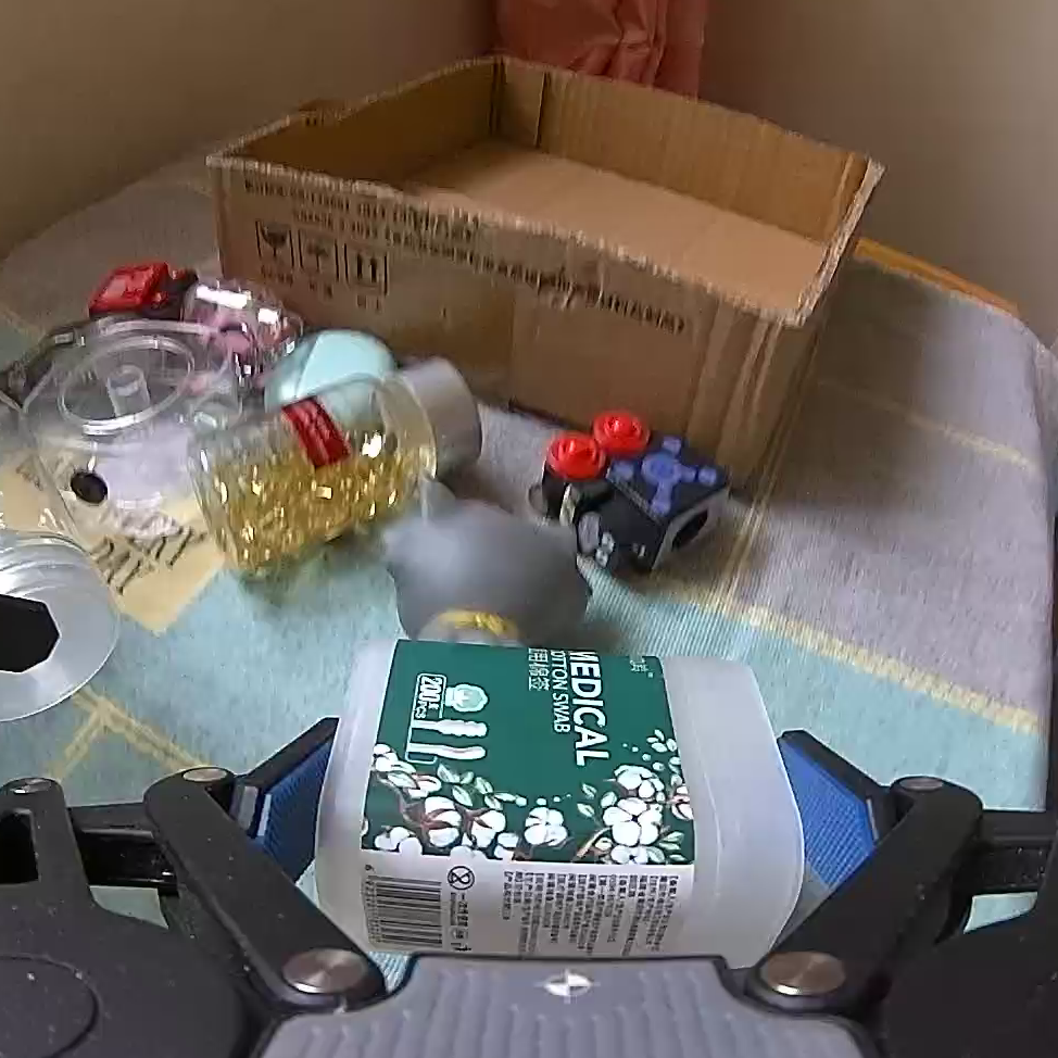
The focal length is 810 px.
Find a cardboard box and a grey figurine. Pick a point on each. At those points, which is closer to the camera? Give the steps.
Cardboard box: pixel (554, 184), depth ≈ 44.9 cm
Grey figurine: pixel (476, 571), depth ≈ 20.8 cm
Comparison: 20.8 < 44.9
Closer: grey figurine
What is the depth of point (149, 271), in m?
0.321
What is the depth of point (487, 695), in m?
0.131
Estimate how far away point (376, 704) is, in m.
0.127
